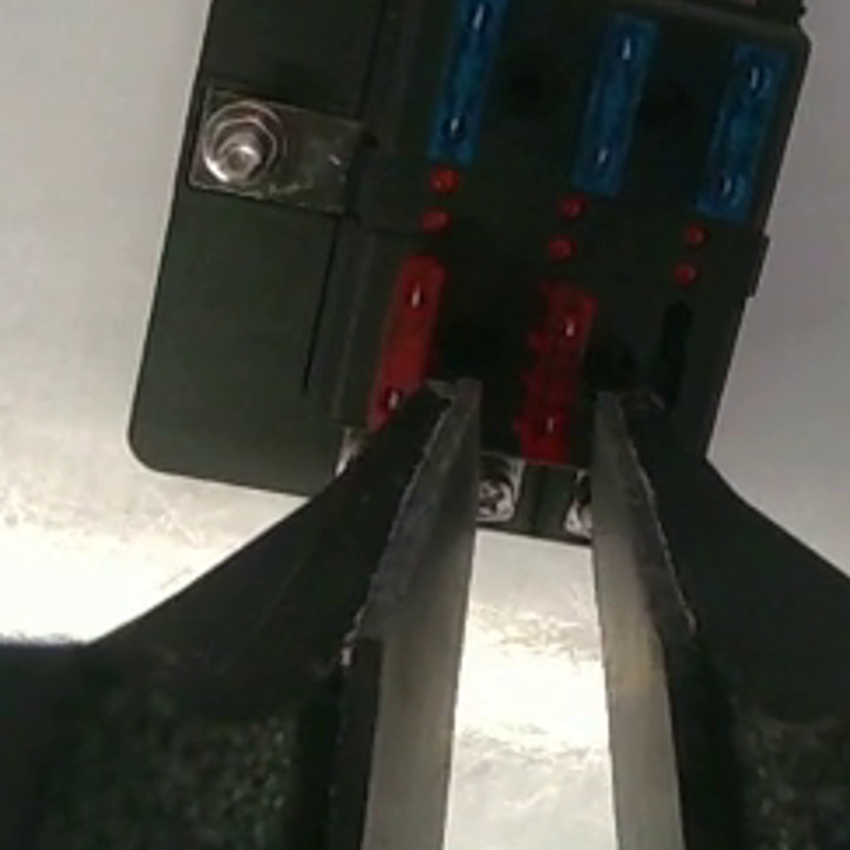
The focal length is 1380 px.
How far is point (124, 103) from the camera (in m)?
0.167
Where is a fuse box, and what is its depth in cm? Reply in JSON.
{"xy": [515, 190], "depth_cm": 15.3}
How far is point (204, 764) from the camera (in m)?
0.043
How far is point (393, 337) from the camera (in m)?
0.154
